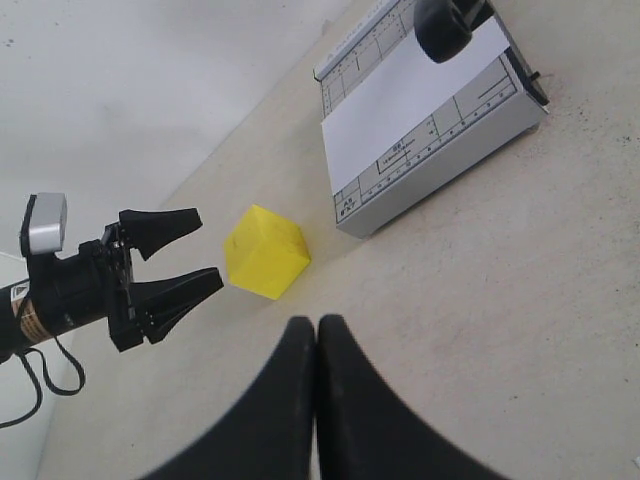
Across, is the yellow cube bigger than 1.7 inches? Yes
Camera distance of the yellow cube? Roughly 18.4 inches
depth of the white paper Roughly 16.3 inches
